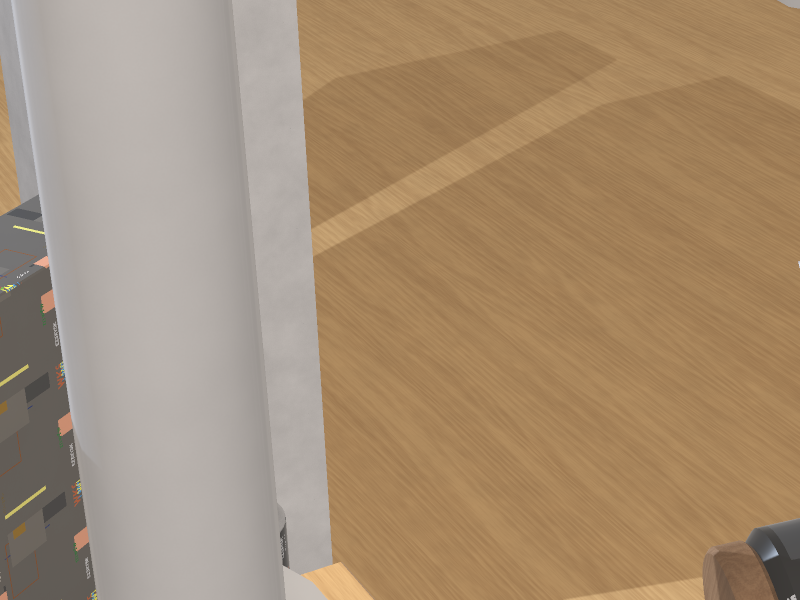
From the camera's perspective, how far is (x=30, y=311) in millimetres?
851

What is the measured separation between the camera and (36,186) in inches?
95.27

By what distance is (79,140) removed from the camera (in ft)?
2.28

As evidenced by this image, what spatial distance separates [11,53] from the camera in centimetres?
237.1

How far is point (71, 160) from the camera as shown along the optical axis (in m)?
0.70

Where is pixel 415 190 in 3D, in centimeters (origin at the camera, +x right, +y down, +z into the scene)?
(2.7, -18.9, 325.1)

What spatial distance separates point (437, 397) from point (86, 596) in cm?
168.7

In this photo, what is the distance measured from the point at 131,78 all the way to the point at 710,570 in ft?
0.94

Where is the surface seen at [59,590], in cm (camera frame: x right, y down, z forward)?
(-16.5, 14.0, 91.2)

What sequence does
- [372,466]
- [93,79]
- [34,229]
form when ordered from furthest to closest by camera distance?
[372,466], [34,229], [93,79]

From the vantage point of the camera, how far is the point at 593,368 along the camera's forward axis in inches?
104.89

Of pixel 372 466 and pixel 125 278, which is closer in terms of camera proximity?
pixel 125 278

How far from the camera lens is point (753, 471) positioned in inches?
94.77

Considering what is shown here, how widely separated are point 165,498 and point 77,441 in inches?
1.90

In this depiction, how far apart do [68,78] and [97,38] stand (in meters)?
0.02

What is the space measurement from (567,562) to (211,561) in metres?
1.50

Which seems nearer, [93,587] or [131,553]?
[131,553]

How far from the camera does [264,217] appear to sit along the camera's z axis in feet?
6.26

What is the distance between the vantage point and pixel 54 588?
2.979ft

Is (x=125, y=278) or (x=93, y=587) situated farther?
(x=93, y=587)

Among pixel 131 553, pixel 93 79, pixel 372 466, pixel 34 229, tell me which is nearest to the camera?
pixel 93 79

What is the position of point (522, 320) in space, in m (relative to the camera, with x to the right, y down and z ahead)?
(0.182, 0.030, 2.803)

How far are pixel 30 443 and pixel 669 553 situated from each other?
4.877 feet
